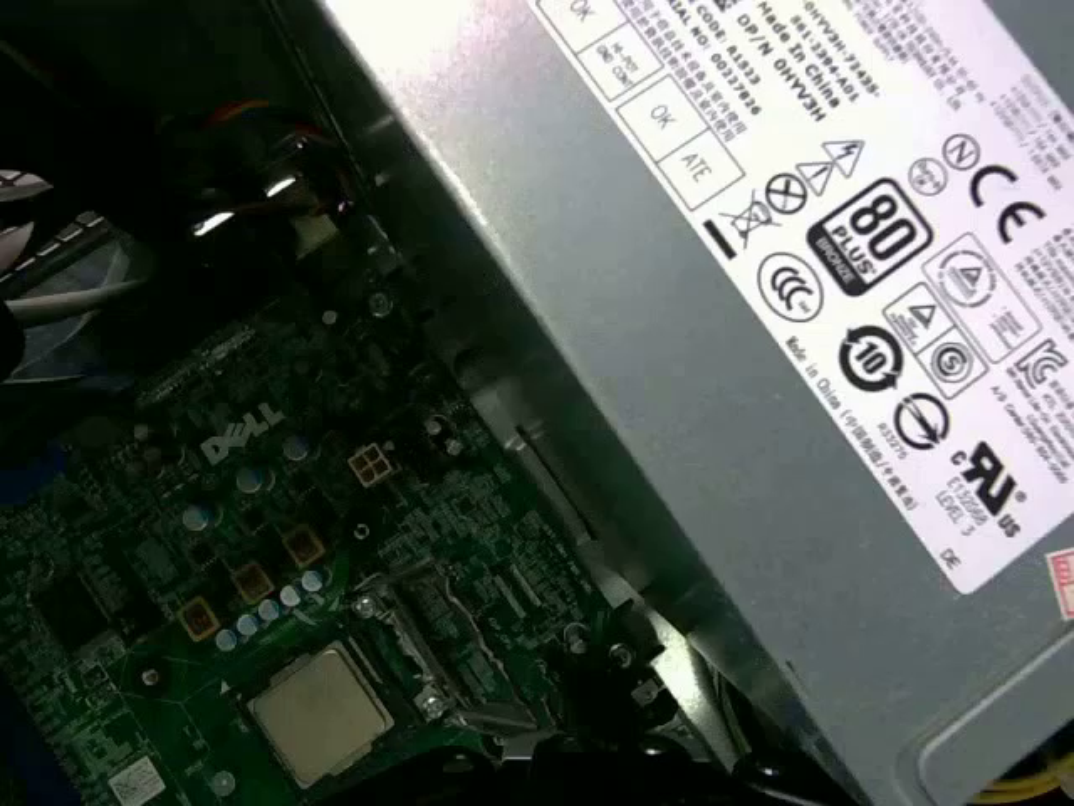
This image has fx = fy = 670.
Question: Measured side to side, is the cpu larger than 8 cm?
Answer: No.

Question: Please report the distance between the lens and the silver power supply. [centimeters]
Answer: 6.9 cm.

